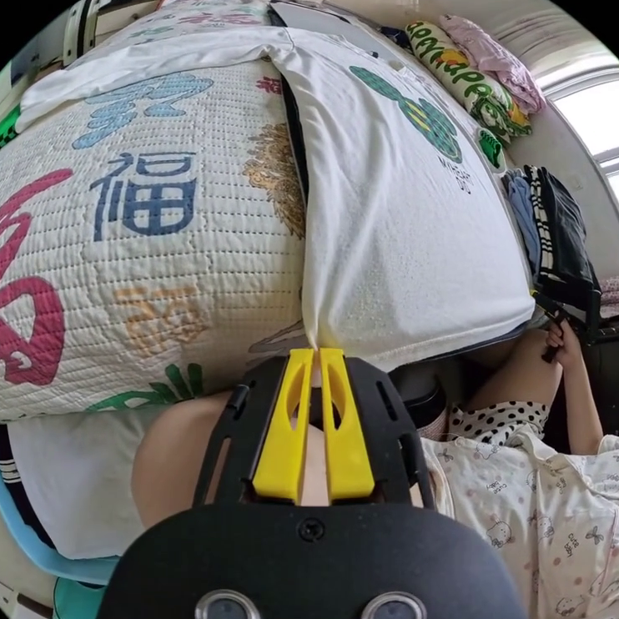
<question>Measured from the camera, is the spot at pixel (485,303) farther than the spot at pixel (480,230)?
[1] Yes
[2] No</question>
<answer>2</answer>
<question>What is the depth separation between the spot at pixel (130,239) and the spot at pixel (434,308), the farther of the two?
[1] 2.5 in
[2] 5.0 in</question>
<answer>2</answer>
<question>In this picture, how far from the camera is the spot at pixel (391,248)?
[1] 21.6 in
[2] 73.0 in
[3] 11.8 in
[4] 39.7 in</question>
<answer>3</answer>
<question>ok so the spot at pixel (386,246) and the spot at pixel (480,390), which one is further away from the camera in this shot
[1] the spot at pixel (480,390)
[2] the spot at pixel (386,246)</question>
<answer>1</answer>
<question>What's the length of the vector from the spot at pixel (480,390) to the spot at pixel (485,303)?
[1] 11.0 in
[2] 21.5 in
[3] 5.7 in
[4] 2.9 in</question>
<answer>2</answer>
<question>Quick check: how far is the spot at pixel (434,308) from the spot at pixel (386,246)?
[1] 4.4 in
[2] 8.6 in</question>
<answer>1</answer>
